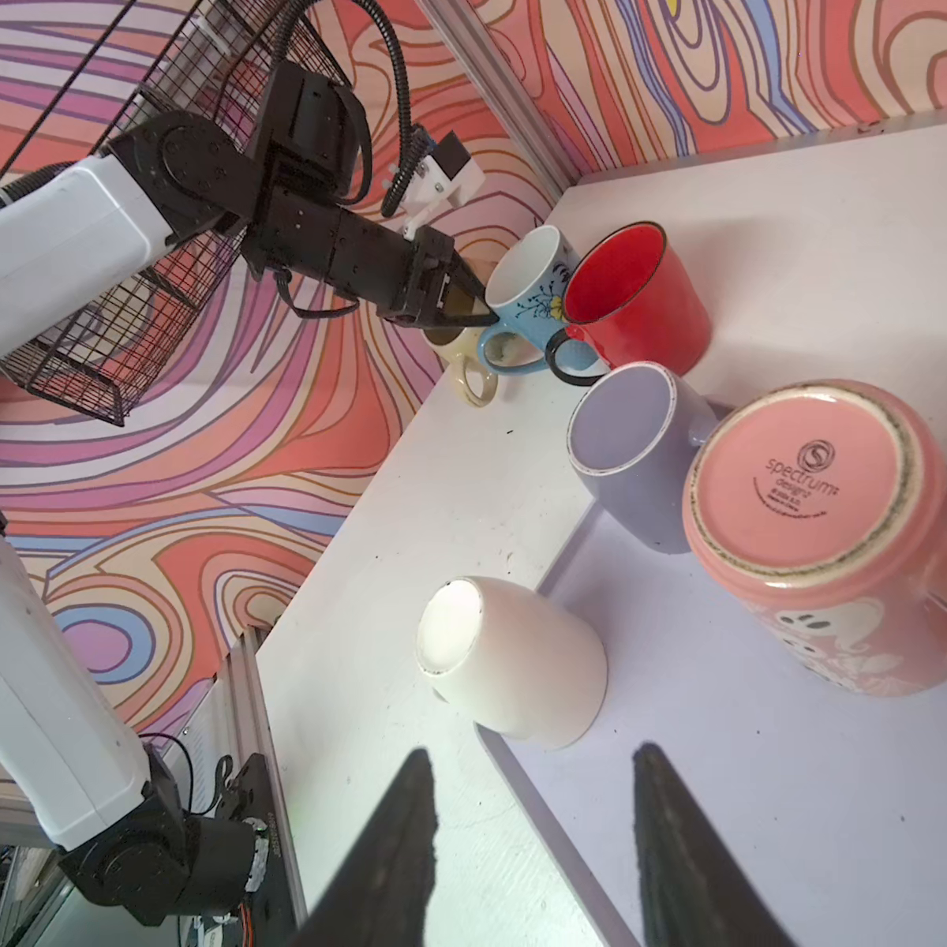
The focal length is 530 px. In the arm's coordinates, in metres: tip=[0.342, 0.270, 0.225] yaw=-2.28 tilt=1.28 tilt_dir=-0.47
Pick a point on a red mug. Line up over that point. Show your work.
Red mug: at (635, 313)
Spot straight below the gripper: (828, 885)
Offset right in the picture ≈ 0.002 m
Offset up in the picture ≈ 0.292 m
Picture right, in the arm's axes = (cos(yaw), sin(yaw)) = (cos(-2.28), sin(-2.28)) = (-0.651, -0.759)
Picture up, in the arm's axes = (-sin(yaw), cos(yaw)) = (0.759, -0.651)
Move = offset right × picture right + offset up × picture up = 0.002 × (-0.651, -0.759) + 0.292 × (0.759, -0.651) = (0.220, -0.192) m
Target = tip + move = (0.342, 0.270) + (0.220, -0.192) = (0.562, 0.078) m
Distance to move = √(0.220² + (-0.192)²) = 0.292 m
Already lined up (within 0.02 m)? 0.292 ≥ 0.02, so no
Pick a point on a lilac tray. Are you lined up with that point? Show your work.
Lilac tray: at (935, 817)
Spot straight below the gripper: (828, 885)
Offset right in the picture ≈ 0.047 m
Offset up in the picture ≈ 0.018 m
Picture right, in the arm's axes = (cos(yaw), sin(yaw)) = (cos(-2.28), sin(-2.28)) = (-0.651, -0.759)
Picture up, in the arm's axes = (-sin(yaw), cos(yaw)) = (0.759, -0.651)
Move = offset right × picture right + offset up × picture up = 0.047 × (-0.651, -0.759) + 0.018 × (0.759, -0.651) = (-0.017, -0.047) m
Target = tip + move = (0.342, 0.270) + (-0.017, -0.047) = (0.325, 0.223) m
Distance to move = √((-0.017)² + (-0.047)²) = 0.050 m
Lined up (within 0.02 m)? 0.050 ≥ 0.02, so no
